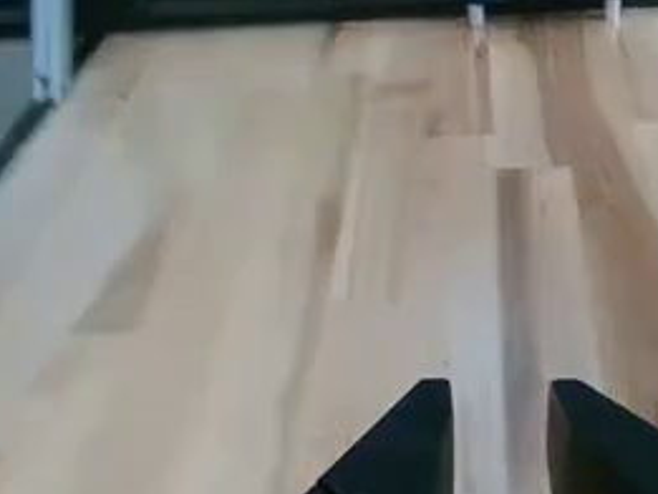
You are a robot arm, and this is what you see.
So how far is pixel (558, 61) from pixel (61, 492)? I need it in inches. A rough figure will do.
17 inches
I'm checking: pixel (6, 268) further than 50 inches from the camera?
no
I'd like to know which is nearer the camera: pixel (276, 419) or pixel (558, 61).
pixel (276, 419)
